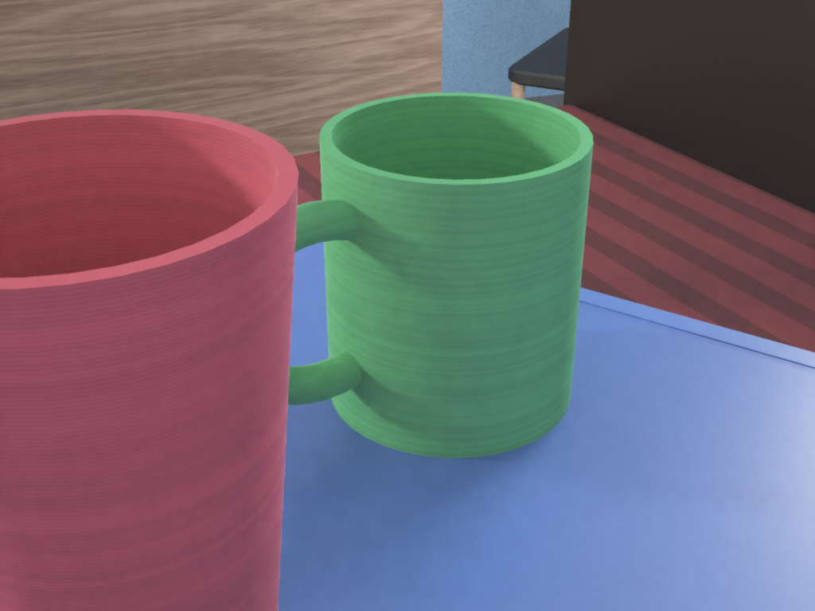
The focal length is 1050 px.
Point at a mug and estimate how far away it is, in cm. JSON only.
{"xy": [449, 270], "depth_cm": 24.8}
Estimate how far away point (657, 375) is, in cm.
31.0
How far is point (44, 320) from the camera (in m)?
0.127
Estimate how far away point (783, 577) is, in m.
0.236
